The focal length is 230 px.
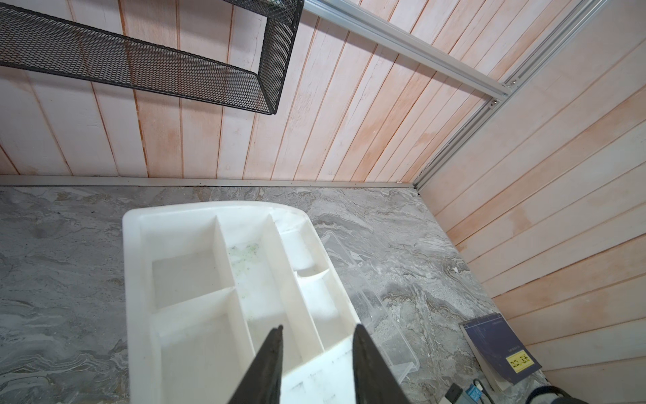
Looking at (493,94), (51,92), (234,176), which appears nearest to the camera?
(51,92)

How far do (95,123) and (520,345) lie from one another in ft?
3.383

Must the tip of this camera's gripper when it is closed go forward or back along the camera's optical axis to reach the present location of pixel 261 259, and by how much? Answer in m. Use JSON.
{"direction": "forward", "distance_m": 0.139}

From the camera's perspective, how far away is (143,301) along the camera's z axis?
0.133 metres

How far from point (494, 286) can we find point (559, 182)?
0.330 meters

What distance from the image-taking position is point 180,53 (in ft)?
1.052

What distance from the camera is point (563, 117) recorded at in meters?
0.577

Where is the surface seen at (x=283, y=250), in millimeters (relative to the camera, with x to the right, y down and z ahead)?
(-32, 39, 215)

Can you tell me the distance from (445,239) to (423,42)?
542 millimetres

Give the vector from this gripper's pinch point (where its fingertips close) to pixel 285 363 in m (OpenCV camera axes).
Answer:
(-0.027, 0.074, 0.097)

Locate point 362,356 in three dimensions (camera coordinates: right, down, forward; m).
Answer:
(0.015, 0.047, 0.076)

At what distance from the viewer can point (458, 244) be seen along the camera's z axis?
2.637ft

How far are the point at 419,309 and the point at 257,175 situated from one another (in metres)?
0.509

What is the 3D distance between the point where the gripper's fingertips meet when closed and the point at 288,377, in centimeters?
11.6

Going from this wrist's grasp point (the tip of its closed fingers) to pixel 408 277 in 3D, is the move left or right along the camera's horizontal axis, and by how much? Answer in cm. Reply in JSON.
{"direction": "right", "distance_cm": 23.5}

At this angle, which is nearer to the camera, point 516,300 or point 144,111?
point 144,111

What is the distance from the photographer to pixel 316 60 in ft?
1.463

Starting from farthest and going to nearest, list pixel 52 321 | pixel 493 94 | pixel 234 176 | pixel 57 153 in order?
pixel 493 94
pixel 234 176
pixel 57 153
pixel 52 321

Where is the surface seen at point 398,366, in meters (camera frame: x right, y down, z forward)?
(0.157, 0.289, 0.438)

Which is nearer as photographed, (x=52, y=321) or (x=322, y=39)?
(x=52, y=321)

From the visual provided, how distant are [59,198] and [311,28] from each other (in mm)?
513

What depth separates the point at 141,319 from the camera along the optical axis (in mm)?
128

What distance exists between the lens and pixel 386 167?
782 mm

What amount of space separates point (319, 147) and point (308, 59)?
20.8 centimetres

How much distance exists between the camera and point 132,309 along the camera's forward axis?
12.9 cm

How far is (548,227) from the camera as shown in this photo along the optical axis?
610mm

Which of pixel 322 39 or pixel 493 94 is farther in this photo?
pixel 493 94
